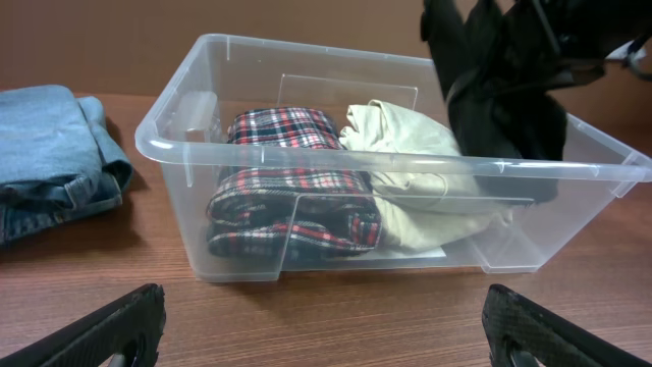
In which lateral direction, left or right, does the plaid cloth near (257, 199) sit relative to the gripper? Left
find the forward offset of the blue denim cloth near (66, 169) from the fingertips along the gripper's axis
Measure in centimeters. 16.0 centimeters
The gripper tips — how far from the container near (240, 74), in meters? 0.381 meters
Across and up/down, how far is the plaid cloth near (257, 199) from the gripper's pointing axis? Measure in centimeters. 4.5 centimeters to the left and 3.2 centimeters down
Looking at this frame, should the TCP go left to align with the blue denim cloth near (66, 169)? Yes
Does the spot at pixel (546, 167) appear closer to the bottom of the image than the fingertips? No
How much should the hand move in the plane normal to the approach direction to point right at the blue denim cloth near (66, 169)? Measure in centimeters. 20.0 centimeters to the left and 2.9 centimeters down
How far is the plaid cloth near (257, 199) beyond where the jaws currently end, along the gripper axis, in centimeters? 12.0 centimeters
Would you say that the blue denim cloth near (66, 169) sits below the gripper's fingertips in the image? No
